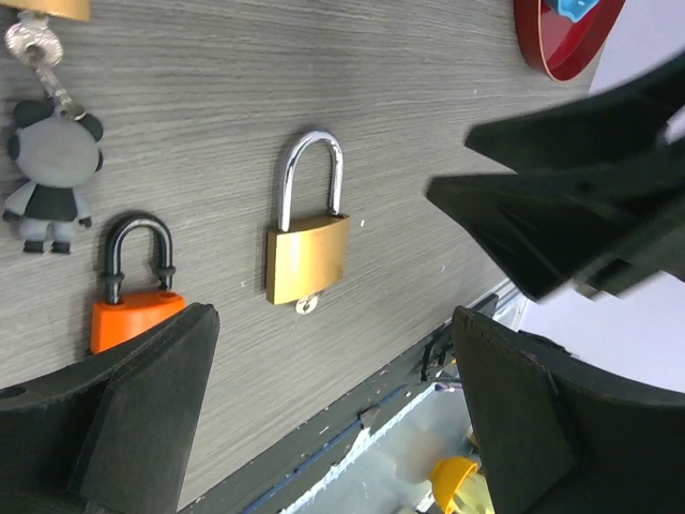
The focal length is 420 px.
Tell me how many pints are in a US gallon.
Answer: 8 pints
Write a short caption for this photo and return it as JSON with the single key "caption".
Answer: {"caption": "Padlocks and a bear figurine keychain on a grey wood-grain table beneath a black gripper"}
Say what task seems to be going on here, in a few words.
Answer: Probably reaching for a padlock
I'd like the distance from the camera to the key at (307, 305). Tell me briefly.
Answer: The key at (307, 305) is at a depth of 318 mm.
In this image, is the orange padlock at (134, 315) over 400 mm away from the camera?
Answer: no
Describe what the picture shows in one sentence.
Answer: Black gripper fingers hover over a grey wood-grain table holding a brass padlock, an orange padlock with a black shackle, and a grey bear-like figurine hanging from a key in another, partly visible lock.
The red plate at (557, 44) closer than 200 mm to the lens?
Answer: no
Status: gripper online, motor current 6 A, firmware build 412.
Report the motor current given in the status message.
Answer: 6 A
